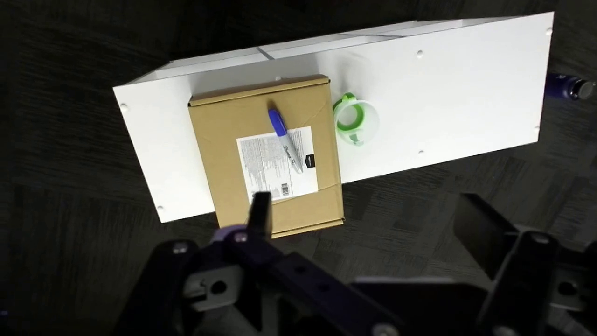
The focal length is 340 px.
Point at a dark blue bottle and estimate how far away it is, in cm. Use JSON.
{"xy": [567, 87], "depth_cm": 124.9}
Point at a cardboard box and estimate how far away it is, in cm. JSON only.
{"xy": [224, 140], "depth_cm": 61.7}
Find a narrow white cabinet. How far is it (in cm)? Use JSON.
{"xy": [466, 89], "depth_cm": 75.3}
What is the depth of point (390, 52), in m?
0.69
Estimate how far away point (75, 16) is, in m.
1.10
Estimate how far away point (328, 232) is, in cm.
155.9
